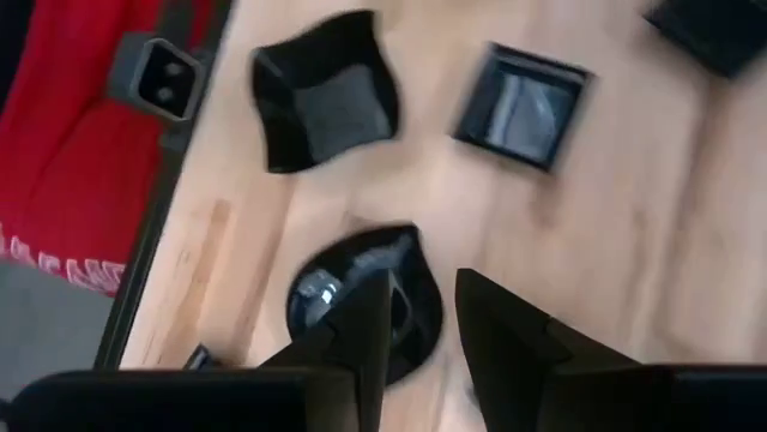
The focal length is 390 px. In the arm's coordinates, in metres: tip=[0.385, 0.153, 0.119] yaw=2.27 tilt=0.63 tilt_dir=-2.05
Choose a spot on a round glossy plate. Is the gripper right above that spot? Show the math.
Round glossy plate: at (417, 341)
Spot straight below the gripper: (465, 292)
Error right in the image ≈ -0.025 m
Error up in the image ≈ -0.026 m
Image right, in the arm's axes = (cos(yaw), sin(yaw)) = (cos(2.27), sin(2.27)) = (-0.644, 0.765)
Image up, in the arm's axes = (-sin(yaw), cos(yaw)) = (-0.765, -0.644)
Move = error right × image right + error up × image up = -0.025 × (-0.644, 0.765) + (-0.026) × (-0.765, -0.644) = (0.036, -0.002) m
Target = tip + move = (0.385, 0.153) + (0.036, -0.002) = (0.421, 0.151) m
Length of the move = √(0.036² + (-0.002)²) = 0.036 m
Lined up (within 0.02 m)? 0.036 ≥ 0.02, so no
